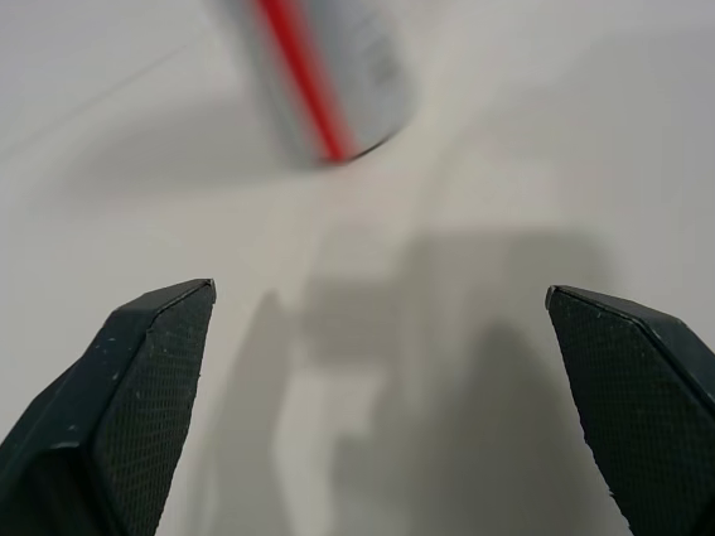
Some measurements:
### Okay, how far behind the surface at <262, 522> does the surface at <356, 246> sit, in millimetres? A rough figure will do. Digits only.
43

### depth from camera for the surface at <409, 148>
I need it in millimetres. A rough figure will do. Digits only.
178

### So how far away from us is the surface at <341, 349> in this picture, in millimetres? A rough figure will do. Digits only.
139

